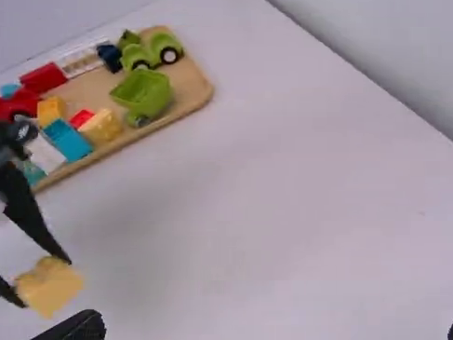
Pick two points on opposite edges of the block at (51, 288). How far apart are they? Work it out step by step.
Real span ~ 3.1 cm
Edge pixels: (34, 268), (64, 303)
Span in pixels = sqrt((64 - 34)**2 + (303 - 268)**2) = 46 px
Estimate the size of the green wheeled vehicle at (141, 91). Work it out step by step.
Real span ~ 7.6 cm
Edge pixels: (130, 73), (158, 117)
Span in pixels = sqrt((158 - 130)**2 + (117 - 73)**2) = 52 px
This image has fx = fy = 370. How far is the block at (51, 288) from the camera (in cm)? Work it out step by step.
Distance = focal length * real span / span in pixels = 370 * 3.1 / 46 = 24.9 cm
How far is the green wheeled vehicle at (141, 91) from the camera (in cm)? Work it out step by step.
Distance = focal length * real span / span in pixels = 370 * 7.6 / 52 = 54.1 cm
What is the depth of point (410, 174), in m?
0.381
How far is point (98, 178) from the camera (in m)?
0.470
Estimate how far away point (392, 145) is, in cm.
40.9
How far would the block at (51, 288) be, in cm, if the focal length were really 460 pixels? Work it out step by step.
Distance = focal length * real span / span in pixels = 460 * 3.1 / 46 = 31.0 cm
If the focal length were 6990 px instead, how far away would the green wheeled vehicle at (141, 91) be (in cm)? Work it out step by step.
Distance = focal length * real span / span in pixels = 6990 * 7.6 / 52 = 1021.6 cm
